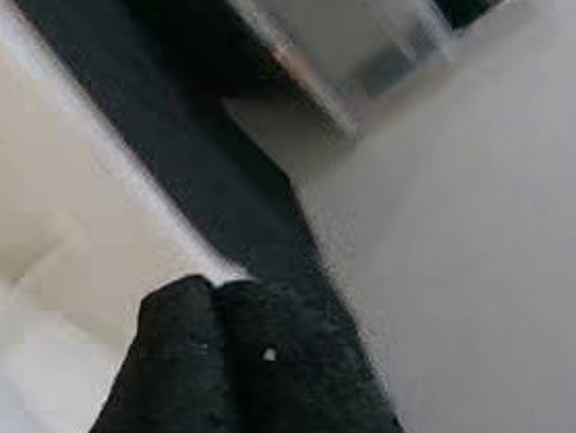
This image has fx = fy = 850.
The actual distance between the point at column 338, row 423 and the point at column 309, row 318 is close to 2cm.
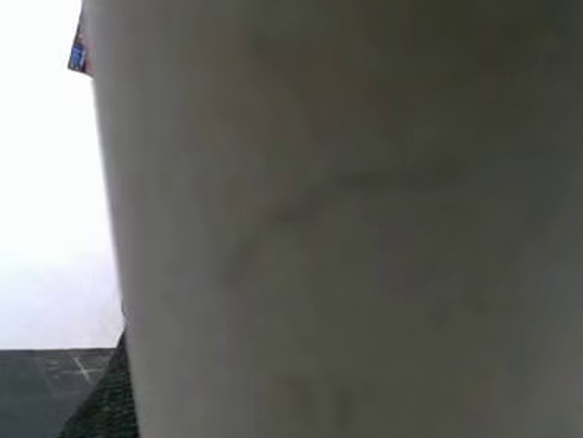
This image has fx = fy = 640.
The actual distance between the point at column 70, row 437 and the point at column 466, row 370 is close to 4cm.
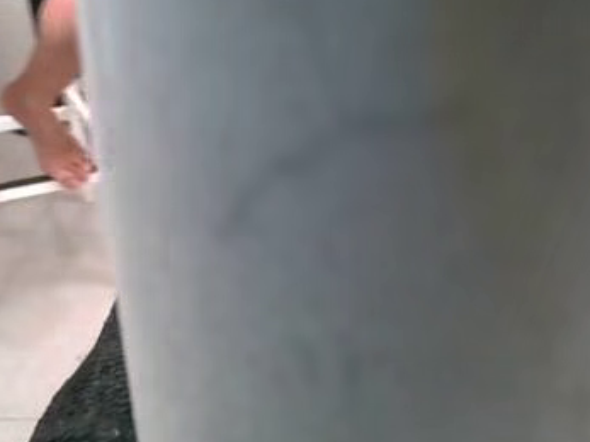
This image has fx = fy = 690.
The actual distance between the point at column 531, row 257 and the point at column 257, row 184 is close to 2cm.
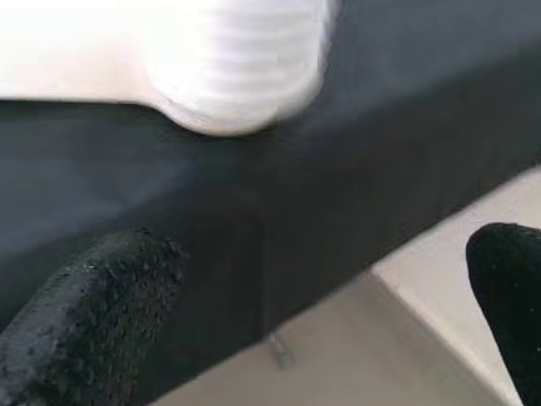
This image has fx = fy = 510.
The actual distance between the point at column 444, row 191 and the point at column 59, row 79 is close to 19cm.
